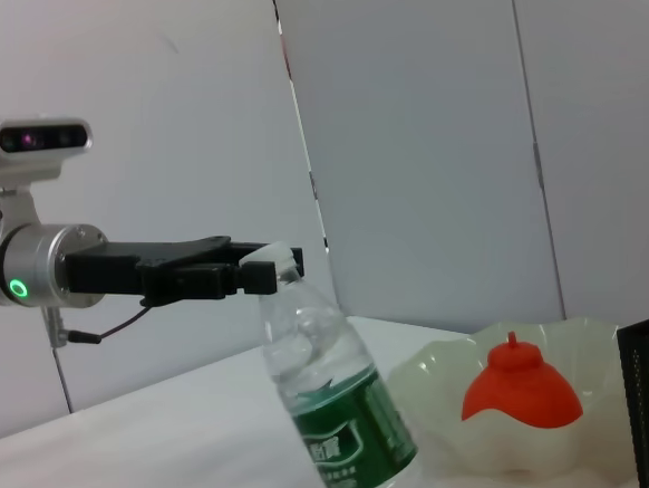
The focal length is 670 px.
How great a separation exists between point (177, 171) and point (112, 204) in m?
0.098

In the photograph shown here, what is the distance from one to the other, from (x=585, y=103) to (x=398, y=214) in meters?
0.307

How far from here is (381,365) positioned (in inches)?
30.25

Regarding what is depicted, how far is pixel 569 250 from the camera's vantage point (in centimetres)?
69.6

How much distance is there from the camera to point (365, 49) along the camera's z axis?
33.93 inches

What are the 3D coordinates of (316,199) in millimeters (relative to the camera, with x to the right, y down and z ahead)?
(-13, -68, 1024)

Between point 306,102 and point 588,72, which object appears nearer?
point 588,72

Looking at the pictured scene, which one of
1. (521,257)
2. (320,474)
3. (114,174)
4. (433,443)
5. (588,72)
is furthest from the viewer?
(114,174)

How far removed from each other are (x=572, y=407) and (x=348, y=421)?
0.612ft

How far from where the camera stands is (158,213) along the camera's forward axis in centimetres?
89.6

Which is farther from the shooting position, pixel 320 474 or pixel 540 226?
pixel 540 226

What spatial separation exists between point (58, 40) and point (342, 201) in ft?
1.369

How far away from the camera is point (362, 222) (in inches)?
37.49

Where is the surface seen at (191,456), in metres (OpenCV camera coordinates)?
(-0.122, 0.194, 0.622)

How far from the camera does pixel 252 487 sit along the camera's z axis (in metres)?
0.530

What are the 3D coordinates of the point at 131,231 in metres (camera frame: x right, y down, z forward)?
(-0.248, -0.016, 0.878)

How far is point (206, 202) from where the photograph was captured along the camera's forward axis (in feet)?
3.055

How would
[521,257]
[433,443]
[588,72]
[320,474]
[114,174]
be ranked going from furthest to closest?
[114,174]
[521,257]
[588,72]
[433,443]
[320,474]

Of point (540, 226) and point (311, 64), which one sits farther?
point (311, 64)

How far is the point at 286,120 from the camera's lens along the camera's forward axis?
996 millimetres

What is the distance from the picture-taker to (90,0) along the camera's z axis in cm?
84.9

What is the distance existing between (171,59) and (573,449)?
0.702 metres

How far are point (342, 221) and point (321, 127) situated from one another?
0.455 feet
